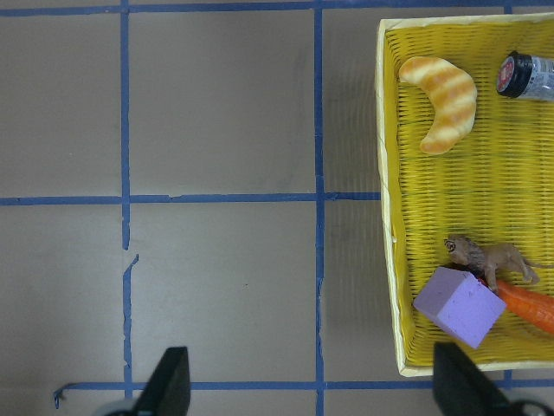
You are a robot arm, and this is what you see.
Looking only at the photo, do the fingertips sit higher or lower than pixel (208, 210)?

In the photo, the fingertips appear lower than pixel (208, 210).

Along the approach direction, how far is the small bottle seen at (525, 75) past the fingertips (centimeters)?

The small bottle seen at (525, 75): 30.1 cm.

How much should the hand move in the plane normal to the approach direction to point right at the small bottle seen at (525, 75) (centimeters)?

Go 25.7 cm to the right and 17.4 cm up.

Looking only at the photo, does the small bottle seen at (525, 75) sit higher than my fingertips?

Yes.

